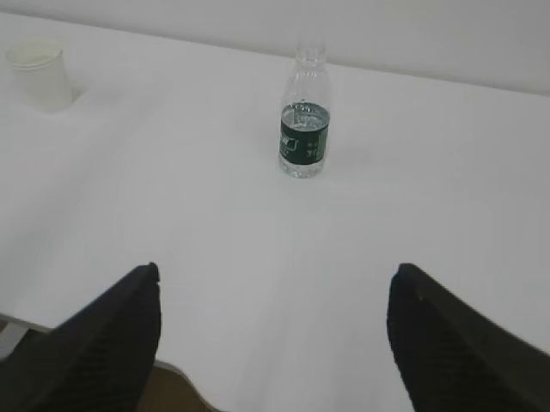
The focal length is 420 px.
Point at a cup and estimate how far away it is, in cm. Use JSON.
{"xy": [39, 75], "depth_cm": 58.5}
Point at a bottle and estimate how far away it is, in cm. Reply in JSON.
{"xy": [305, 116], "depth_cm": 47.4}
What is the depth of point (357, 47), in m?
0.738
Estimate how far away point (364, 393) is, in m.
0.360
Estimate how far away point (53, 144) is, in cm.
56.9
